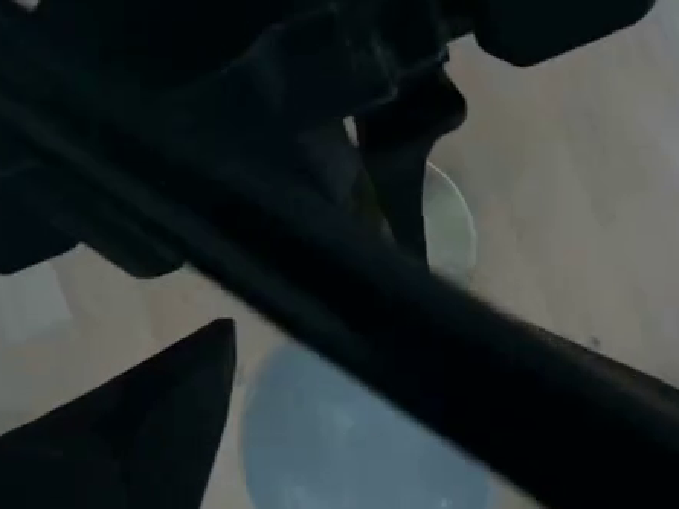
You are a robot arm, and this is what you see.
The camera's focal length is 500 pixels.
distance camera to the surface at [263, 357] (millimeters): 287
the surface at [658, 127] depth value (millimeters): 270
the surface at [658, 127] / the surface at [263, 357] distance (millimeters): 251
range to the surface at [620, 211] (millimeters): 273
